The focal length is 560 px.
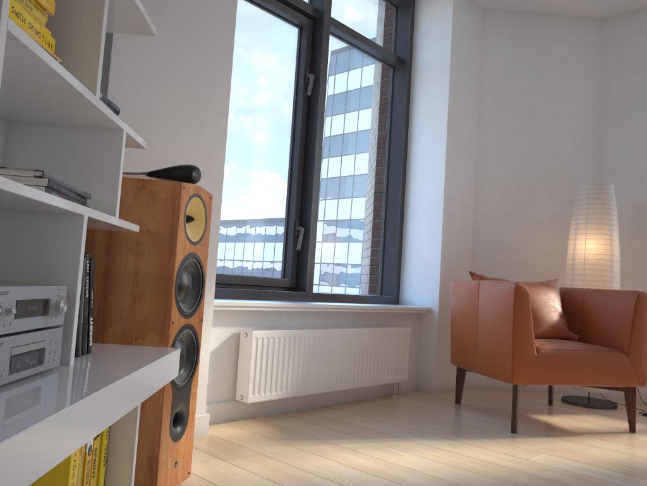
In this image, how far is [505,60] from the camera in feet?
14.7

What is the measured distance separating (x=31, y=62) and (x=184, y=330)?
1023 mm

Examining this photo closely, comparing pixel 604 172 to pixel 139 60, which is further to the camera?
pixel 604 172

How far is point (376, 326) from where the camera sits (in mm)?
3711

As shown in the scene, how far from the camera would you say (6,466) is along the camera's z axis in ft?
2.24

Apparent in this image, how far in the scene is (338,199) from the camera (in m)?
3.92

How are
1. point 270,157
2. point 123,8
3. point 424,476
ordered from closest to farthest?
point 123,8 → point 424,476 → point 270,157

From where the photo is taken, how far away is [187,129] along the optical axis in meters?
2.48

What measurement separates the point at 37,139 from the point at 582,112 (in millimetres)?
4196

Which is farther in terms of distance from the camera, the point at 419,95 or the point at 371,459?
the point at 419,95

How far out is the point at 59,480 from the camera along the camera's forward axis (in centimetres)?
115

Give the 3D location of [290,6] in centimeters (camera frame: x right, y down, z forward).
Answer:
(-21, -149, 355)

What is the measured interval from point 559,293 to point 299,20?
2.41m

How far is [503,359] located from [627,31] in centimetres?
303

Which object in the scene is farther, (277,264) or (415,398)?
(415,398)

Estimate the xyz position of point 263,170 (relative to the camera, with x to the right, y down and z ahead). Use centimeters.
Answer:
(-36, -44, 342)

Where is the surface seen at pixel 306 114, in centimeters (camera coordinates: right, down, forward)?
(-11, -83, 362)

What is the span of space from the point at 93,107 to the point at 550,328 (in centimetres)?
285

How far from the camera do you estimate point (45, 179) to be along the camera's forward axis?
1103 millimetres

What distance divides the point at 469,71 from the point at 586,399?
2.57 m

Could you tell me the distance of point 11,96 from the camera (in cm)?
124

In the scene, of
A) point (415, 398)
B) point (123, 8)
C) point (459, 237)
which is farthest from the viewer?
point (459, 237)

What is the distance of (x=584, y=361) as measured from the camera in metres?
3.03
